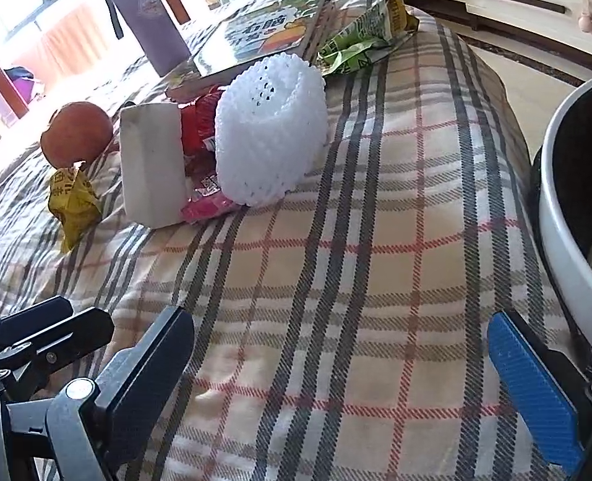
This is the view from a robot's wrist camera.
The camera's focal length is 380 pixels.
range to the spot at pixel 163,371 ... 9.3cm
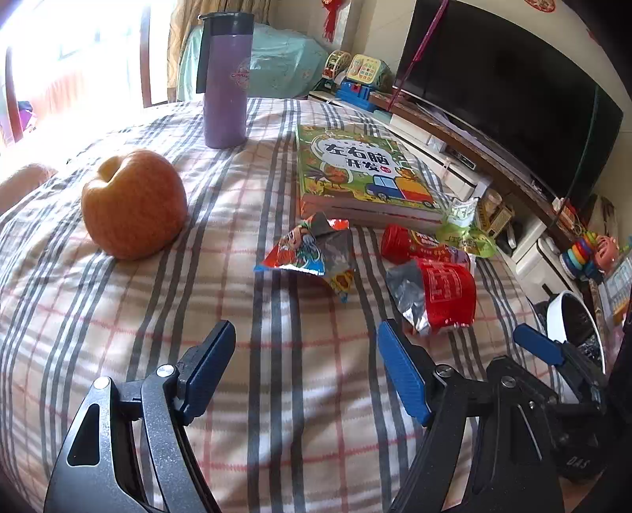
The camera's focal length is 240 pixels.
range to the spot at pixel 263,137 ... 31.6cm
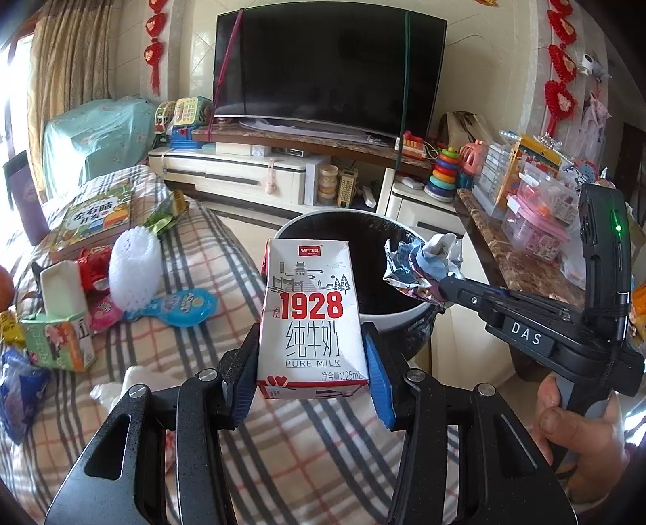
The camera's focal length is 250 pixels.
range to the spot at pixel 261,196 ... 124.6cm
